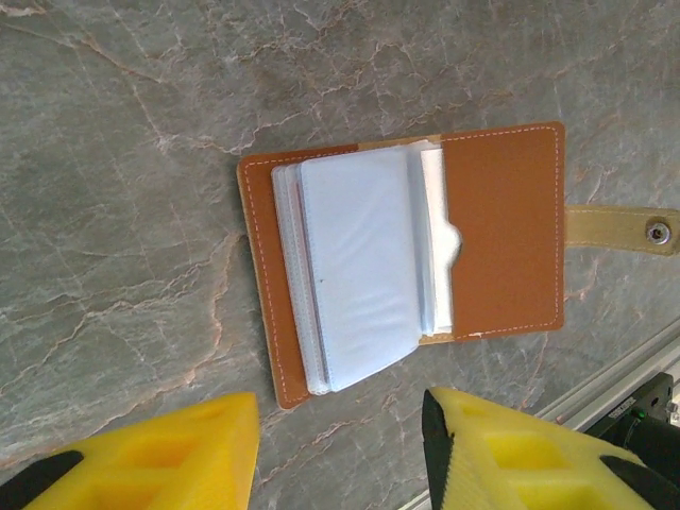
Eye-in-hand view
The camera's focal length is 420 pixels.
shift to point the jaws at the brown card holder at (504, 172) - Right: 3.0 inches, then up: 0.9 inches
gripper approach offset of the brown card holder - 4.9 inches
